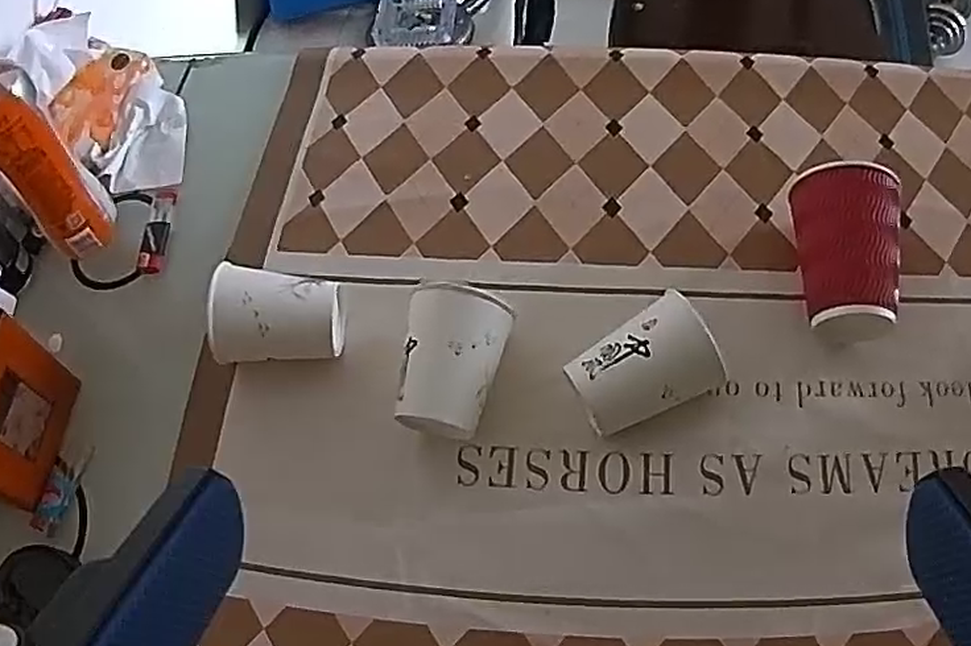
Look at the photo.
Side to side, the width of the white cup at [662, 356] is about 0.06 m.
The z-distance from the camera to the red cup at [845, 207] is 0.55 m.
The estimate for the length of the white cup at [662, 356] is 0.09 m.
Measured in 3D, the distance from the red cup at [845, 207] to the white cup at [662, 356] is 0.17 m.
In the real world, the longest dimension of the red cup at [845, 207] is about 0.13 m.
